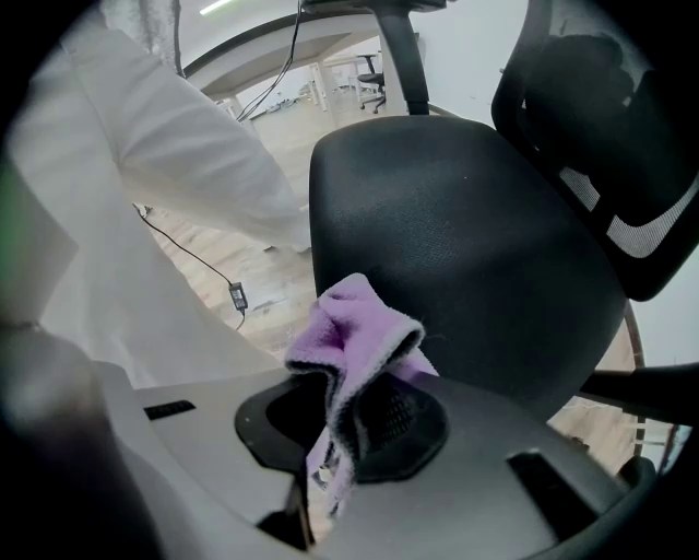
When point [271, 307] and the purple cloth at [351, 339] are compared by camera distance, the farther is point [271, 307].
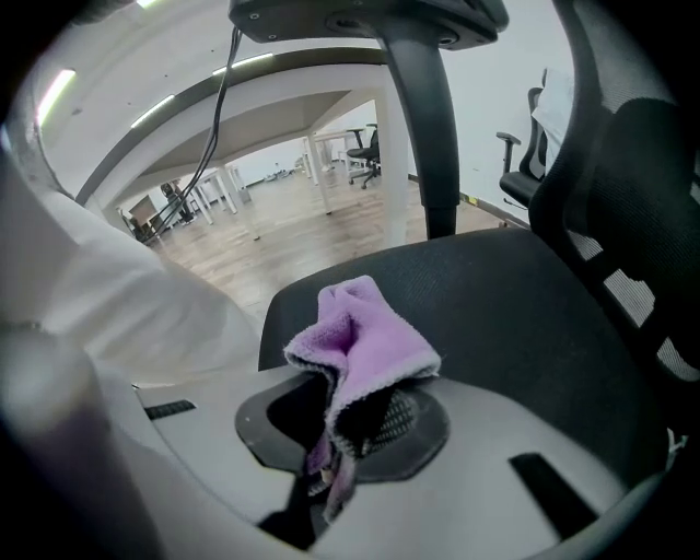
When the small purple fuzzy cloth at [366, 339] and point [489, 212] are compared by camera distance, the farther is point [489, 212].
